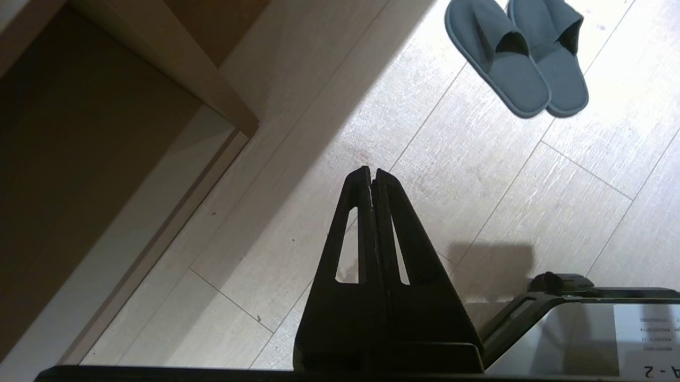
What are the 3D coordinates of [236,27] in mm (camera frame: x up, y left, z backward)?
(331, 206, -677)

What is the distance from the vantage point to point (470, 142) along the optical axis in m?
0.645

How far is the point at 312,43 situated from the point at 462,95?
307 mm

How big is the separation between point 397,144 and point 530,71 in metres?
0.282

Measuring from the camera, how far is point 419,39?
669 mm

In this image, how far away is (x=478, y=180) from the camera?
636 millimetres

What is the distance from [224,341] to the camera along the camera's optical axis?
0.615m

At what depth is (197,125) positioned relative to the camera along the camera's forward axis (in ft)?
1.899

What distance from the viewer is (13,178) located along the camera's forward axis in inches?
22.43

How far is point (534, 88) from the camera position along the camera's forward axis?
63.8 centimetres

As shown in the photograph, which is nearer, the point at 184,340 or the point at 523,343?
the point at 523,343

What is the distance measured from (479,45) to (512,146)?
19.9 cm

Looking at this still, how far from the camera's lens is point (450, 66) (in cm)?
66.2

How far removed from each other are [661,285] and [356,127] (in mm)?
609

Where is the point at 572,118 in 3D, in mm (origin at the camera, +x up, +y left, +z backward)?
(145, -436, -644)

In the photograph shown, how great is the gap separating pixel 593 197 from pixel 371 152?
0.414m

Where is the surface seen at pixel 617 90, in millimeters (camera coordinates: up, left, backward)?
(199, -524, -647)

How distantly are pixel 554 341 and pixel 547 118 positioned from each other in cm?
44.4

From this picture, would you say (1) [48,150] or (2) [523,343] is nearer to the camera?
(2) [523,343]

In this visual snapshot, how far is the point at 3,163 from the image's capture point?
22.43 inches

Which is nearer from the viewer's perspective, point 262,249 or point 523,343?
point 523,343
